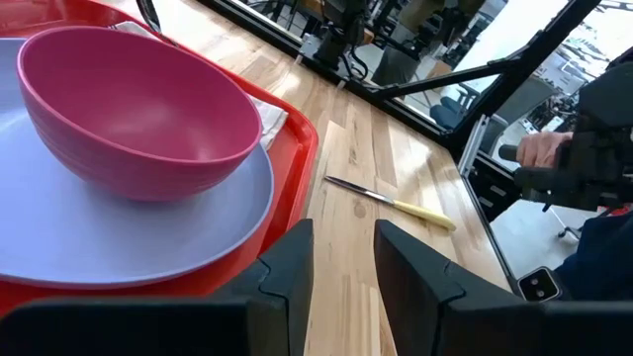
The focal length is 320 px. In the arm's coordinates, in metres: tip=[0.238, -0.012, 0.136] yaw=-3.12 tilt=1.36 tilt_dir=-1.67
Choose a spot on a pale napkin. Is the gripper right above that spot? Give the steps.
Pale napkin: at (273, 115)
Where the gripper would land: below the picture
Error right in the picture ~ -0.020 m
Error up in the picture ~ 0.345 m
Picture right, in the arm's axes = (cos(yaw), sin(yaw)) = (cos(-3.12), sin(-3.12)) = (-1.000, -0.022)
Picture up, in the arm's axes = (-sin(yaw), cos(yaw)) = (0.022, -1.000)
Move = error right * picture right + error up * picture up = -0.020 * (-1.000, -0.022) + 0.345 * (0.022, -1.000) = (0.028, -0.345) m
Target = tip + move = (0.238, -0.012) + (0.028, -0.345) = (0.266, -0.357) m
Distance to move = sqrt(0.028**2 + (-0.345)**2) = 0.346 m
Lined up (within 0.02 m)? 0.346 >= 0.02, so no
